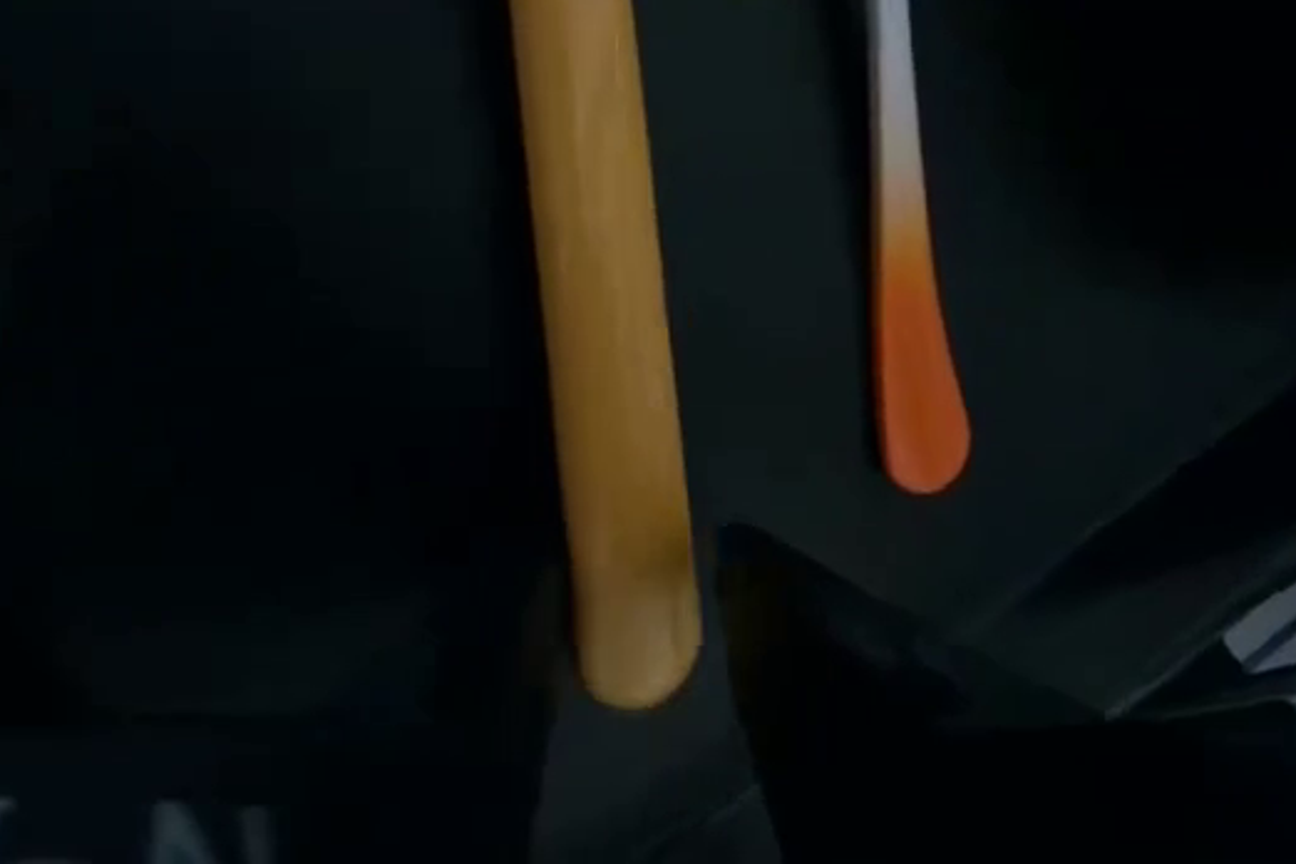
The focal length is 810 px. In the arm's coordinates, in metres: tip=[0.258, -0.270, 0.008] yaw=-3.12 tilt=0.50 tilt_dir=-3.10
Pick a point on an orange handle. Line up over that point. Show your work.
Orange handle: pixel (599, 259)
Spot straight below the gripper: (648, 564)
Error right in the image ~ -0.008 m
Error up in the image ~ 0.042 m
Image right, in the arm's axes = (cos(yaw), sin(yaw)) = (cos(-3.12), sin(-3.12)) = (-1.000, -0.022)
Image up, in the arm's axes = (-sin(yaw), cos(yaw)) = (0.022, -1.000)
Move = error right * image right + error up * image up = -0.008 * (-1.000, -0.022) + 0.042 * (0.022, -1.000) = (0.009, -0.042) m
New position = tip + move = (0.258, -0.270) + (0.009, -0.042) = (0.267, -0.312) m
Distance to move = sqrt(0.009**2 + (-0.042)**2) = 0.043 m
Lined up before the move (within 0.02 m)? 0.043 >= 0.02, so no
